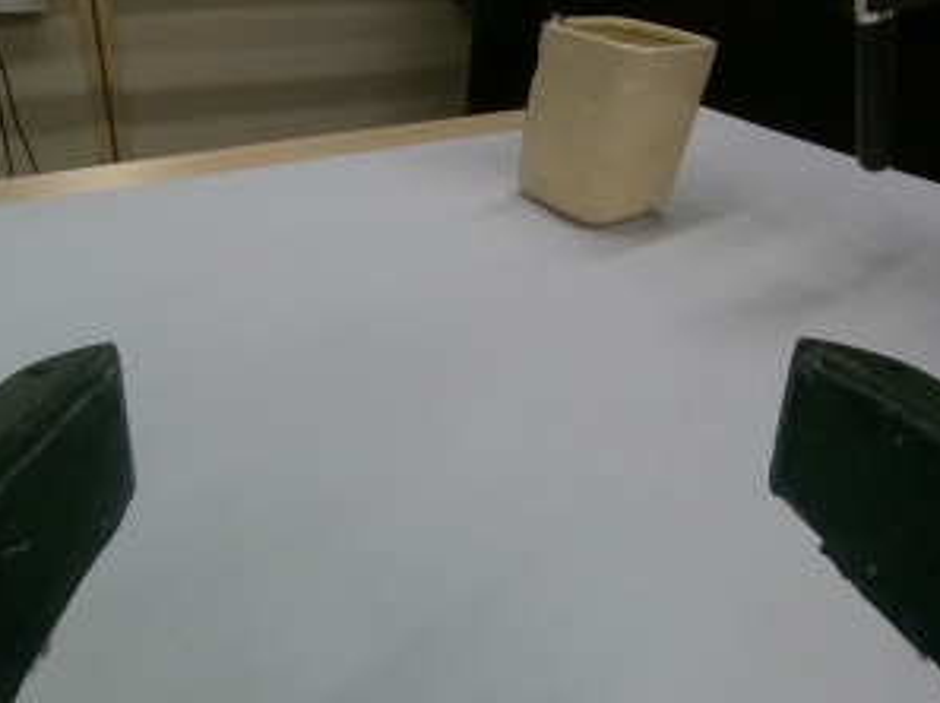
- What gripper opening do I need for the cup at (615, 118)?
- 99 millimetres.
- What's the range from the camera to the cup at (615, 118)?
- 386 millimetres.
